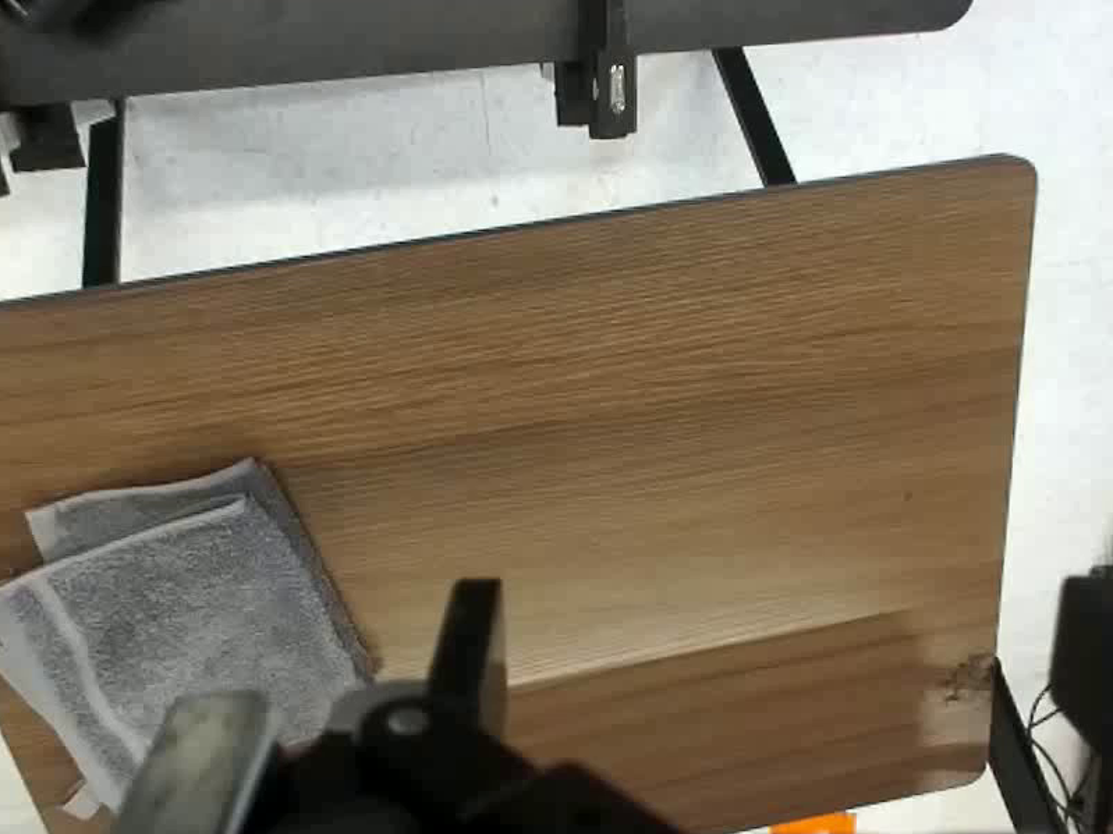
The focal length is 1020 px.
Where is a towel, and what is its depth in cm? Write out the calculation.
Position in the image: (180, 613)
Edge pixels: (7, 682), (323, 570)
Apparent span = √((323 − 7)² + (682 − 570)²) = 335 px
Physical span ≈ 17.4 cm
Distance = focal length × physical span / apparent span = 1020 × 17.4 / 335 = 53.0 cm
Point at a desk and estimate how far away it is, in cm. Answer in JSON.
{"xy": [626, 390], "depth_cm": 55.5}
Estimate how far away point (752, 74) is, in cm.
100.8
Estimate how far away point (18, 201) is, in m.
1.033
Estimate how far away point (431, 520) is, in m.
0.572
